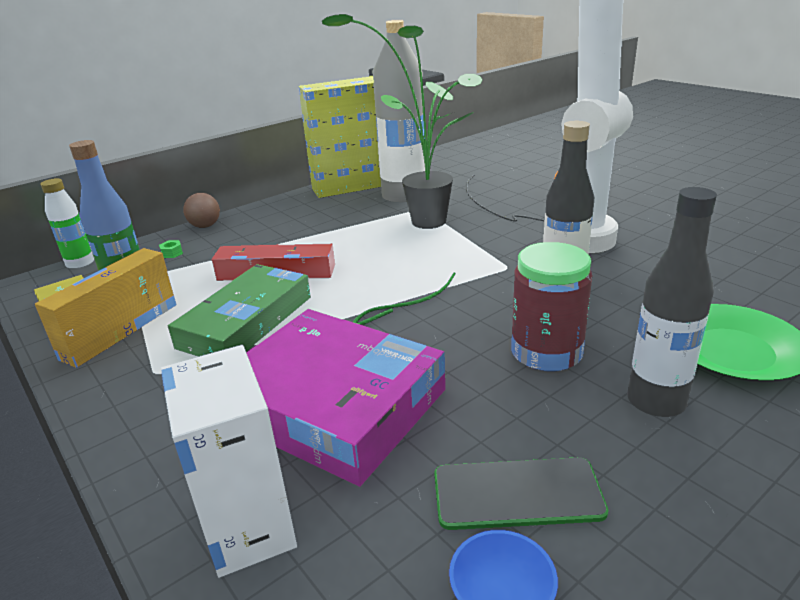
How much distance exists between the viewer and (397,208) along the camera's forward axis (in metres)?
1.15

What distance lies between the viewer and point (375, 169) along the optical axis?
1.23 metres

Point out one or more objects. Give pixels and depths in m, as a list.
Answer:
- box [240, 311]: 0.789 m

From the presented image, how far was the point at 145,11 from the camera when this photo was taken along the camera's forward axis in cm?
351.5

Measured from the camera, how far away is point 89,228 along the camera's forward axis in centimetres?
82.6

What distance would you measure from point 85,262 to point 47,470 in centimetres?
122.4

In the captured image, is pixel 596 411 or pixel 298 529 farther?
pixel 596 411

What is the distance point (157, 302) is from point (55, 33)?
130.32 inches

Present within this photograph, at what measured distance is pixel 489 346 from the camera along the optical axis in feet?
2.49

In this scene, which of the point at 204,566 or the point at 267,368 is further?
the point at 267,368

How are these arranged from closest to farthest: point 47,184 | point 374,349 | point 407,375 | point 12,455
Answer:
point 407,375
point 374,349
point 47,184
point 12,455

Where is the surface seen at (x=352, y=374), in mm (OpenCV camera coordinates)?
(-49, 77, 638)

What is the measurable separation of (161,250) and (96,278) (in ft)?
0.78

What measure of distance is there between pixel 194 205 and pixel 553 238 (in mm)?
631

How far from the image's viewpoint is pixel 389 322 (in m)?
0.82

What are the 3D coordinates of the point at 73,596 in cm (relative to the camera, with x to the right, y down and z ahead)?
(-81.1, 73.7, 153.9)

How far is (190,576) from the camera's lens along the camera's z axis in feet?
1.66

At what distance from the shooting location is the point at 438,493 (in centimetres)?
55.5
